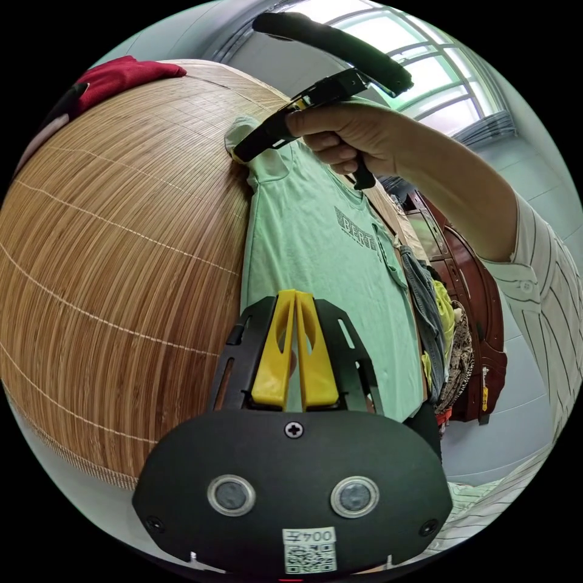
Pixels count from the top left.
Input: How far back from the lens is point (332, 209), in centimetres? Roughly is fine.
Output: Around 31 centimetres
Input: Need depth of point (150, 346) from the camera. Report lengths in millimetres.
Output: Around 78 millimetres
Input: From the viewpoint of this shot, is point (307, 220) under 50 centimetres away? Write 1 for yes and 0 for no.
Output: 1
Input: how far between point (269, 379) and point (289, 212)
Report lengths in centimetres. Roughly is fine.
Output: Around 20 centimetres
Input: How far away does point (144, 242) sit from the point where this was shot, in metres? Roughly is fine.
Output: Around 0.09 metres
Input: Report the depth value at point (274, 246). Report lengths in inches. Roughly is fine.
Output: Around 7 inches
